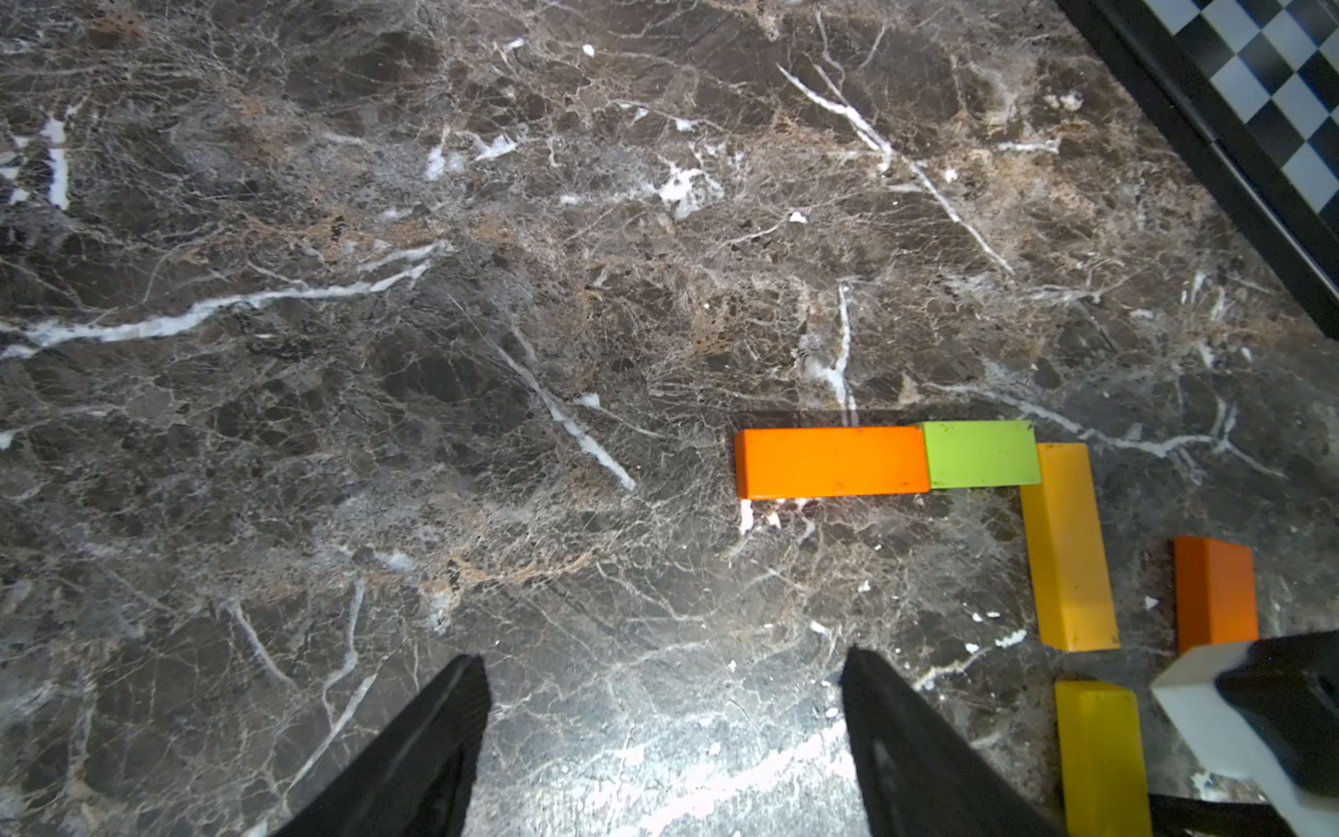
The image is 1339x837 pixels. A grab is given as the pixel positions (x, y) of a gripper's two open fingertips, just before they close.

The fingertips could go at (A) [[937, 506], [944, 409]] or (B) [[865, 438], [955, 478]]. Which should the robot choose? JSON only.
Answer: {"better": "A", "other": "too_narrow"}

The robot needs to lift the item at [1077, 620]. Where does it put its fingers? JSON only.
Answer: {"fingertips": [[905, 404], [917, 514]]}

